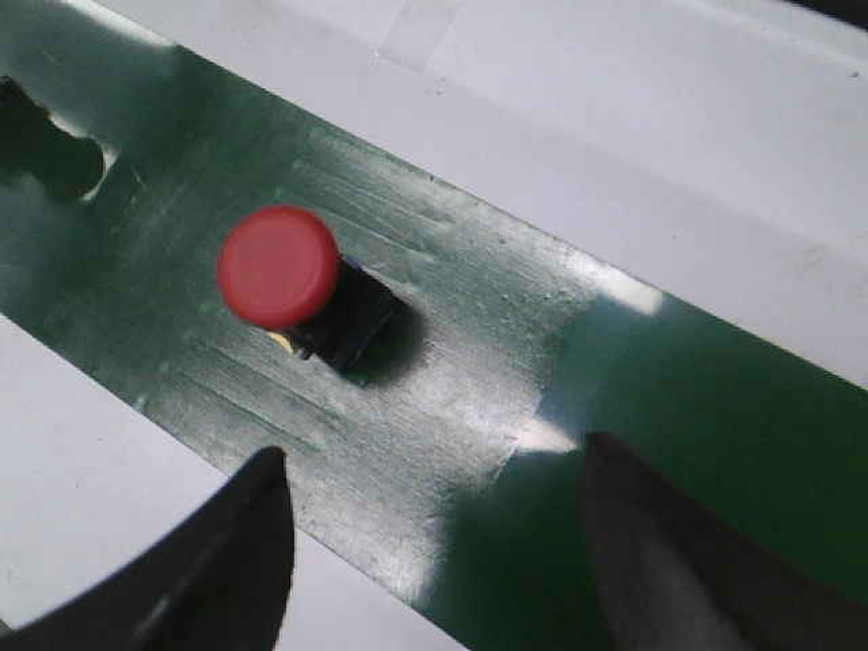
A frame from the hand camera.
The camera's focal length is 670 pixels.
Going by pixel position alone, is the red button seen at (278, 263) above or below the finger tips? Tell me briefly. In the frame, the red button seen at (278, 263) is above the finger tips.
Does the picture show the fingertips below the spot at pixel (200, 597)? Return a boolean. False.
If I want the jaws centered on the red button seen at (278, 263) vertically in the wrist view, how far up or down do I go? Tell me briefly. Nudge it 1.5 cm up.
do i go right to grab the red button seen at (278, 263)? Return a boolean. False
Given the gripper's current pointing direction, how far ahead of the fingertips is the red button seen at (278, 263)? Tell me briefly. Approx. 9.1 cm.
